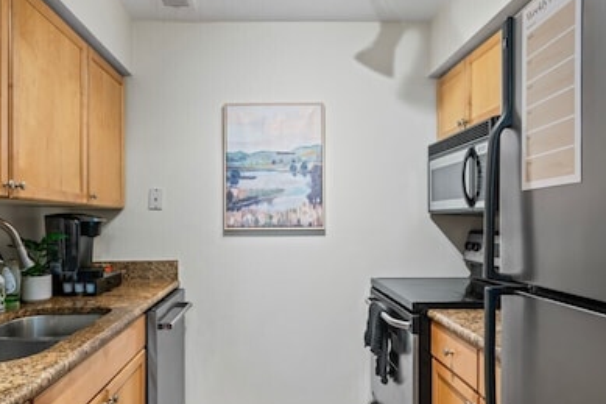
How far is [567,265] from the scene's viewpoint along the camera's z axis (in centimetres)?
84

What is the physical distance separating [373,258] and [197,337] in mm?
1140

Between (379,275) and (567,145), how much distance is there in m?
2.16

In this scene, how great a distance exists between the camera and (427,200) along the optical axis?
9.78 feet

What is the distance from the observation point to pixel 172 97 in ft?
9.62

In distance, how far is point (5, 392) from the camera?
964 mm

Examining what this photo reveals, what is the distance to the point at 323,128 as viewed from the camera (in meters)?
2.95

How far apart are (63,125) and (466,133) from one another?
178 centimetres

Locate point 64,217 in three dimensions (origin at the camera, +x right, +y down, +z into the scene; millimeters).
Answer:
(-1159, 77, 2359)

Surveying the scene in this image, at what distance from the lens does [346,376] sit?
2.91 meters

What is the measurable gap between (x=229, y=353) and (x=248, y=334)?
0.16 metres

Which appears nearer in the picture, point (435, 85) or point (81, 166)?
point (81, 166)

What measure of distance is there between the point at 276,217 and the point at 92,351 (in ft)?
5.26

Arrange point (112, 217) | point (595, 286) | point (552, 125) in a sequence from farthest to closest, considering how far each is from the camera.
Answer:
point (112, 217) → point (552, 125) → point (595, 286)

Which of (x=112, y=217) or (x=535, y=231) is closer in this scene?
(x=535, y=231)

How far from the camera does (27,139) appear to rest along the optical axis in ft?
5.64

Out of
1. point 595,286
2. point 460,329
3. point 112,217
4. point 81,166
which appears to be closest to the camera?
point 595,286

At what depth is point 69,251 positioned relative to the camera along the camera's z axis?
233cm

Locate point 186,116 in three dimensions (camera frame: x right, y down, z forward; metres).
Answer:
(-0.69, -0.50, 2.93)

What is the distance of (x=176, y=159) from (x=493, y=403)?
2.29 metres

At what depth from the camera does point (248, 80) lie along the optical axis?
9.69 ft

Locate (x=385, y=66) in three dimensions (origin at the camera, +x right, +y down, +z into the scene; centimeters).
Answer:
(48, -79, 302)

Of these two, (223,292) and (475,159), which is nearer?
(475,159)
